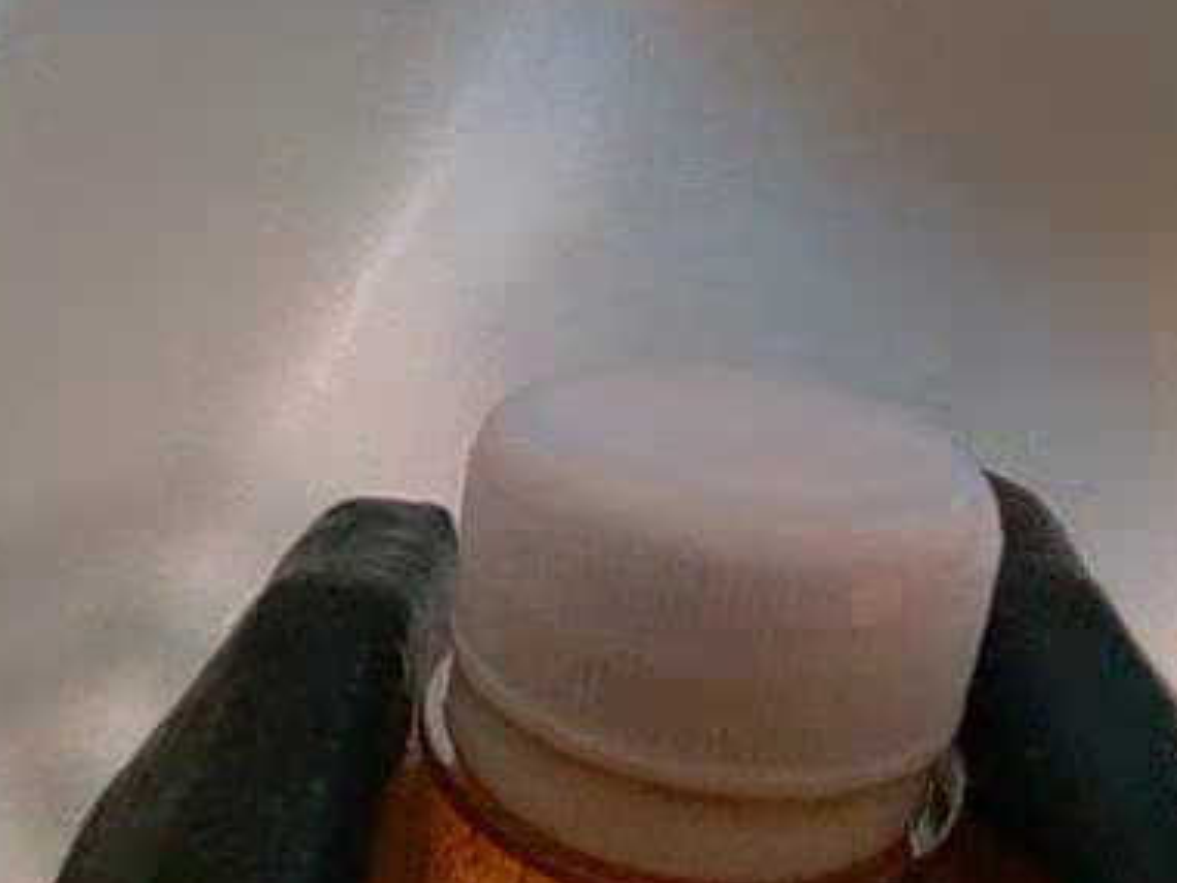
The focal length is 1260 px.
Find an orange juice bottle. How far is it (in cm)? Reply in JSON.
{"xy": [695, 695], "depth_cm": 6.1}
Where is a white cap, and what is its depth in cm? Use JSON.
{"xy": [729, 571], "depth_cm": 6.0}
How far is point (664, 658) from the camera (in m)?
0.061
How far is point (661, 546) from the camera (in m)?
0.061
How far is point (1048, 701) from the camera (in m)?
0.064
